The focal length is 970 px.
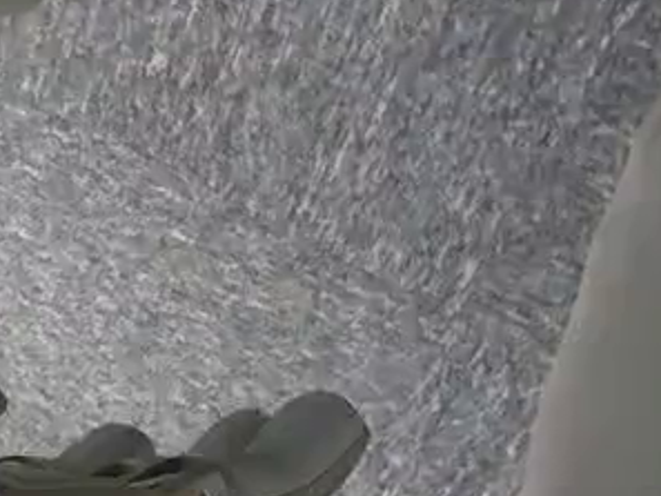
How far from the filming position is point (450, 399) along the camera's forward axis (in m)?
0.686

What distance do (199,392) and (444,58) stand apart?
1.040 feet

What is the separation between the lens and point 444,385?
2.242 ft

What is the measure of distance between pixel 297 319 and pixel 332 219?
0.273 feet

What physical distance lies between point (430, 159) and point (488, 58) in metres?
0.069

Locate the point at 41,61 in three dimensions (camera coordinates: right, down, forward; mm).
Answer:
(-210, -138, 680)

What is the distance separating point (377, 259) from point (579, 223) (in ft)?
0.409

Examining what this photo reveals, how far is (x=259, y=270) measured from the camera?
694 millimetres

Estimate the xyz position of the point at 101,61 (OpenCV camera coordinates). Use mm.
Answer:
(-162, -132, 666)

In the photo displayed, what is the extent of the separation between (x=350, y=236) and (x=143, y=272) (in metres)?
0.166

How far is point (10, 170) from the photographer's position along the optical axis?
0.725 m

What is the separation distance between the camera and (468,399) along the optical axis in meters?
0.682

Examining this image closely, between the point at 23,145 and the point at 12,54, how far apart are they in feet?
0.232

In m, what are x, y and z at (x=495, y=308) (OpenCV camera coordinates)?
(0.098, 0.039, 0.651)

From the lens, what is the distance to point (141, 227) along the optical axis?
70.9 centimetres

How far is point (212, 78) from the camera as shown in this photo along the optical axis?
0.647 metres

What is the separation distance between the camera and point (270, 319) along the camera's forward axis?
706 millimetres

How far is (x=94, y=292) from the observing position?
74.6cm
